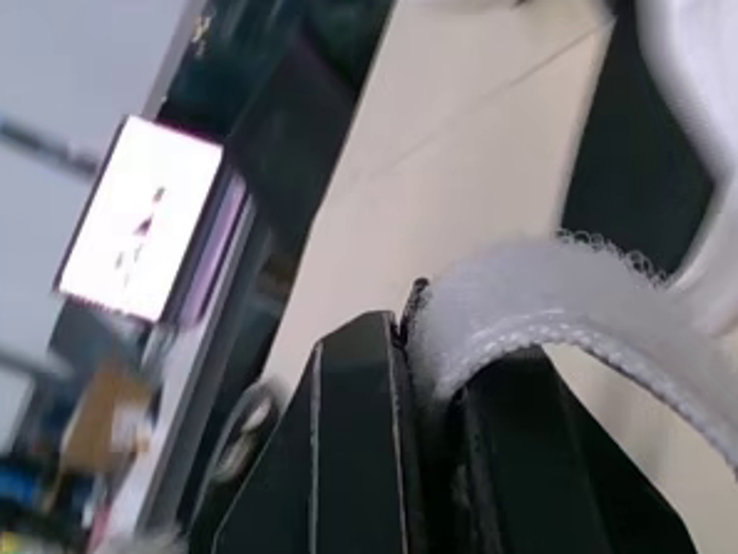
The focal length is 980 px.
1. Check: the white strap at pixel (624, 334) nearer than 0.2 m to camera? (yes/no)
yes
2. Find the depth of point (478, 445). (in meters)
approximately 0.069 m
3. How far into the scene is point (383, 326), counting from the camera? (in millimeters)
approximately 82 mm
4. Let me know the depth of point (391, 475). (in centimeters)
approximately 6.6 cm
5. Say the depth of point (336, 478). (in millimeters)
approximately 67 mm
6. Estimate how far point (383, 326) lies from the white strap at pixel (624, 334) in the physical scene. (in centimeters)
approximately 2.0 cm
